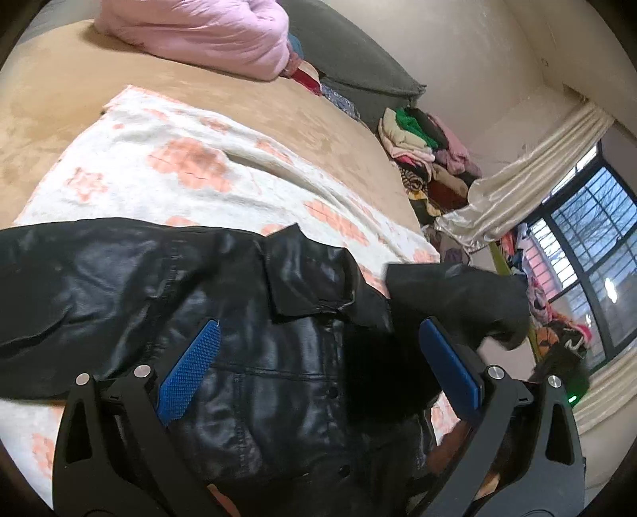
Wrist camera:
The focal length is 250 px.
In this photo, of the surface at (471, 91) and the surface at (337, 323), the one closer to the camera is the surface at (337, 323).
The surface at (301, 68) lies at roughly 122cm from the camera.
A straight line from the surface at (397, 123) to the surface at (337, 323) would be 175cm long.
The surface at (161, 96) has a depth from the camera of 35cm.
